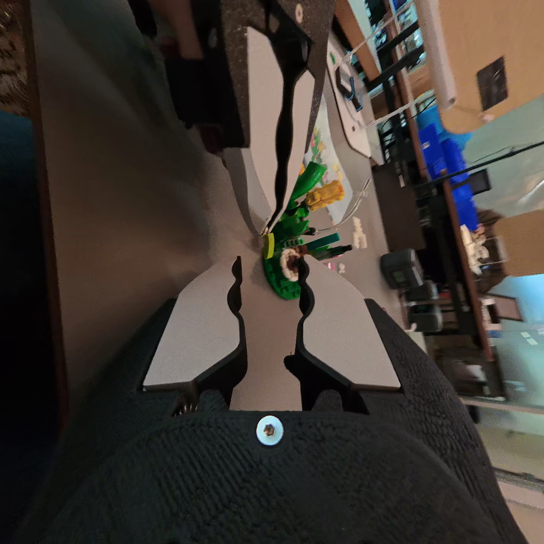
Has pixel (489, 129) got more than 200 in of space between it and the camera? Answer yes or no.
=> no
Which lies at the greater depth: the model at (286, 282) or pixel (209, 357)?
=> the model at (286, 282)
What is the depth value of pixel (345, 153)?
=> 43.0 cm
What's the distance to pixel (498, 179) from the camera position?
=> 292.9 cm
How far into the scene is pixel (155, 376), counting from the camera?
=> 6.5 cm
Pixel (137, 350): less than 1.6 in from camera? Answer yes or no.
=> no
